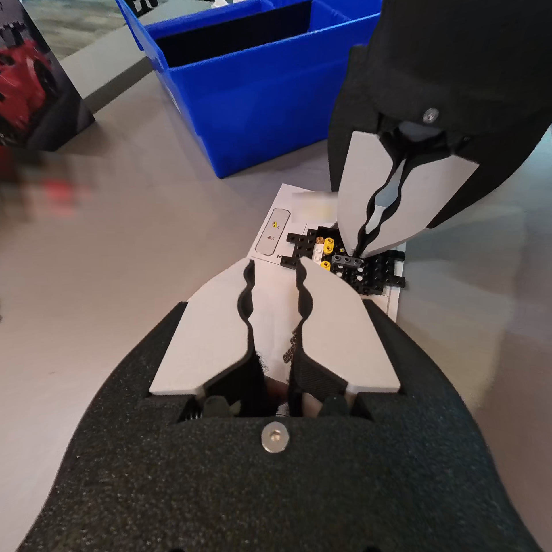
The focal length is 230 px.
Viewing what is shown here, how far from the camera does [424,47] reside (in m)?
0.085

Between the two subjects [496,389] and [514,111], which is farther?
[496,389]

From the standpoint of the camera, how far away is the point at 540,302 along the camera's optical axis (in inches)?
6.85

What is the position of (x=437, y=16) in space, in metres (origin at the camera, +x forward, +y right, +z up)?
(0.076, 0.053, 0.085)

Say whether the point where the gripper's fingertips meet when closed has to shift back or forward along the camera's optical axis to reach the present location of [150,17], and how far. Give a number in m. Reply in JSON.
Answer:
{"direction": "forward", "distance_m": 0.361}

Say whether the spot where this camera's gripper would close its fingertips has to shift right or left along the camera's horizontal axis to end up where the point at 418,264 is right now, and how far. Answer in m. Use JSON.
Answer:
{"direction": "right", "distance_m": 0.120}

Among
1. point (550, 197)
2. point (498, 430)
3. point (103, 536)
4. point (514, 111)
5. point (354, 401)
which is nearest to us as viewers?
point (103, 536)

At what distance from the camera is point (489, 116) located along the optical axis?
0.094 metres

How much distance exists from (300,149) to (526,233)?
0.759 ft

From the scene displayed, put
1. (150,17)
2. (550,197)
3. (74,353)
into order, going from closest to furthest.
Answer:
(74,353)
(550,197)
(150,17)

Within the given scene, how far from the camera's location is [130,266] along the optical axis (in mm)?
205

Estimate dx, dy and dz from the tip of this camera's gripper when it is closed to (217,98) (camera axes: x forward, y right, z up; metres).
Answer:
(0.041, -0.047, 0.133)

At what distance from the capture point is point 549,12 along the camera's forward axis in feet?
0.211

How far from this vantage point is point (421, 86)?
9.6 cm

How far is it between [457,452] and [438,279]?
168 mm

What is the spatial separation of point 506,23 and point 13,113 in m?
0.398

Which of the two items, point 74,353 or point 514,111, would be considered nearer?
point 514,111

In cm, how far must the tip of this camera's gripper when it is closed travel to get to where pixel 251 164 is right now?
16.3

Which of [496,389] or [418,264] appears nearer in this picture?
[496,389]

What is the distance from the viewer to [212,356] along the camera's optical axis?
7.2cm

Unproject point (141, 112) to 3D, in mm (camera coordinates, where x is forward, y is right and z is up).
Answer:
(324, -188, 229)

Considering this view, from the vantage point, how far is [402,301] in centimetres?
17.9

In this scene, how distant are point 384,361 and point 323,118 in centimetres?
26.5

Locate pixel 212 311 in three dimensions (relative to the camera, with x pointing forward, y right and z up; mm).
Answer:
(89, -24, -14)

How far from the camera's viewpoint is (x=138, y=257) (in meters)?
0.209

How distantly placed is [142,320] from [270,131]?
0.696 feet

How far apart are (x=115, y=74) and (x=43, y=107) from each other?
0.184 metres
